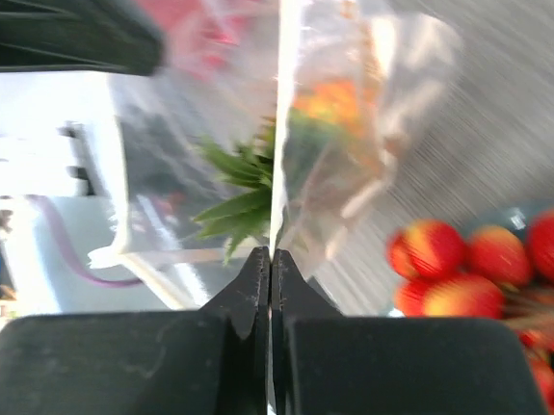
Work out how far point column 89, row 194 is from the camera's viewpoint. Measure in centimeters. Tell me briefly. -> From the lens, point column 89, row 194 is about 42.4 centimeters away.
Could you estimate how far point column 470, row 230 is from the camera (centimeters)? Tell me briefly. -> Point column 470, row 230 appears at a camera distance of 32.0 centimeters.
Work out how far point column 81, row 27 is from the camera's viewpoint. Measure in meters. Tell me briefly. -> Relative to the camera, point column 81, row 27 sits at a depth of 0.149 meters.
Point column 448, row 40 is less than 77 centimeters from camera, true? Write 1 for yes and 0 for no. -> 1
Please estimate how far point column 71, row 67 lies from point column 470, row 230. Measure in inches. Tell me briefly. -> The distance separating point column 71, row 67 and point column 470, row 230 is roughly 12.2 inches.
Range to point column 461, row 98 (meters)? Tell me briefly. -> Point column 461, row 98 is at a depth of 0.326 meters.
